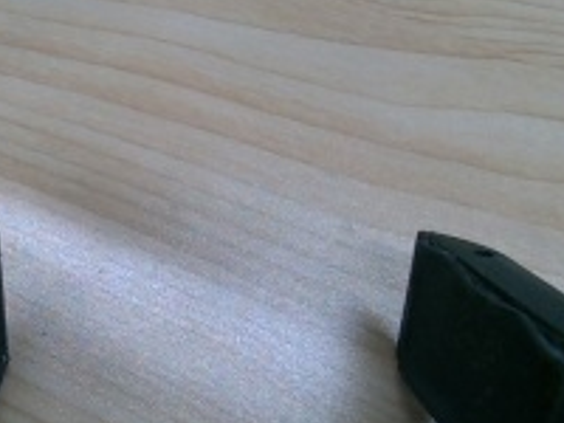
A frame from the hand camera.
<question>Has the table @ <150, 94> got more than 200 mm of space between it and the camera?</question>
<answer>no</answer>
<question>Check: the surface at <150, 258> nearer than 72 mm to camera?</question>
<answer>no</answer>
